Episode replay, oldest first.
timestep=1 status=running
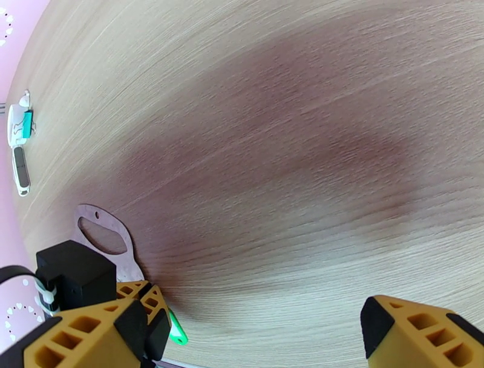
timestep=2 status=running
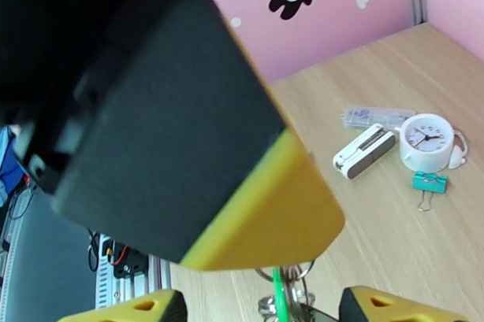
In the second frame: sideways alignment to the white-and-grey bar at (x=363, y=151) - Right: 15.6 centimetres.
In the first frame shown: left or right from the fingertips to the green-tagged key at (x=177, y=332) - Left.
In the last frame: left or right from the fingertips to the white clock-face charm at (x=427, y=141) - Right.
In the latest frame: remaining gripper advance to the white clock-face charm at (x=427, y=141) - 34.0 centimetres.
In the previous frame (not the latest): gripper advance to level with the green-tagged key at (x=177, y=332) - 7.0 centimetres.
